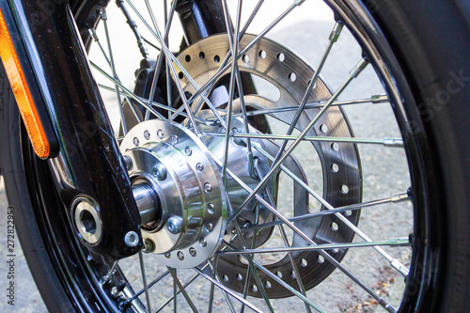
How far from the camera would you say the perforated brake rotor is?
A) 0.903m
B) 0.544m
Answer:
A)
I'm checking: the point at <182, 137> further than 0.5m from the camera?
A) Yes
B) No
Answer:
A)
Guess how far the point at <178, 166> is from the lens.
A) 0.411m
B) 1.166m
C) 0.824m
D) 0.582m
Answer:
C)
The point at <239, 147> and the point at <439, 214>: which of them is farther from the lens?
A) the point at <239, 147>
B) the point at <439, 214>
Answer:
A)
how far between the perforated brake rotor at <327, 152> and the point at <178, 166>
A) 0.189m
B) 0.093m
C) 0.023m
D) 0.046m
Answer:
A)
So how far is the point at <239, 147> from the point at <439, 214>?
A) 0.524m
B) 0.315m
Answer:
B)
